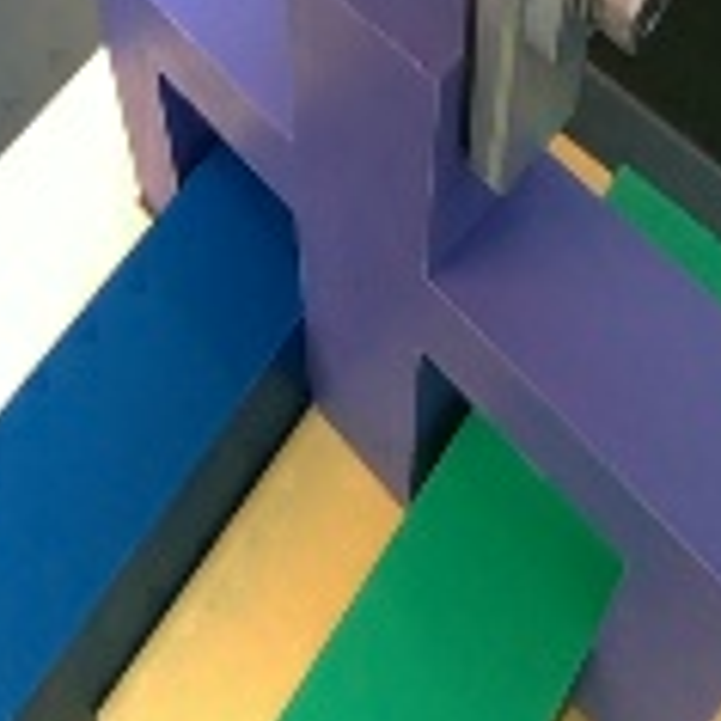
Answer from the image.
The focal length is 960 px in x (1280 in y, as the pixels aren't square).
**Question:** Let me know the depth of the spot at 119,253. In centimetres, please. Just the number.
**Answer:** 23.4

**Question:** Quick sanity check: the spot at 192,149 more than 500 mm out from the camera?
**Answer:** No

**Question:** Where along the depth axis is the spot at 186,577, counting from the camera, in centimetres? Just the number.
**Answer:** 20.3

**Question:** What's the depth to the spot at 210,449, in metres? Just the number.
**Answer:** 0.187

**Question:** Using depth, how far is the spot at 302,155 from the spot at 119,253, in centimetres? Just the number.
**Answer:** 8.0

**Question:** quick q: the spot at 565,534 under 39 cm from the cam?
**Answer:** Yes

